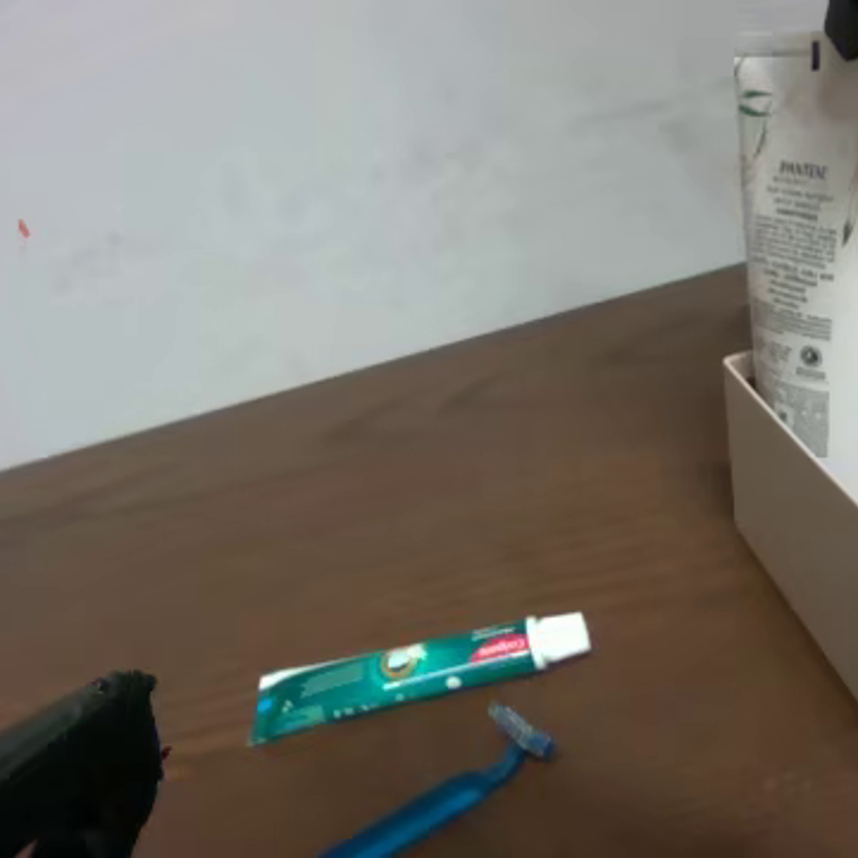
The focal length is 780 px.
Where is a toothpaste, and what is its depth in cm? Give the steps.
Pixel: (327, 692)
Edge pixels: (257, 710), (585, 625)
Size in pixels = sqrt((585 - 257)^2 + (710 - 625)^2) = 339 px
True size ≈ 14.3 cm
Distance from the camera = focal length * true size / size in pixels = 780 * 14.3 / 339 = 32.9 cm
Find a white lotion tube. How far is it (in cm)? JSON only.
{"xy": [825, 108], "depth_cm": 22.5}
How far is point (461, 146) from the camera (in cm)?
55.2
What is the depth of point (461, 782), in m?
0.279
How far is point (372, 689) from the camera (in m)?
0.316
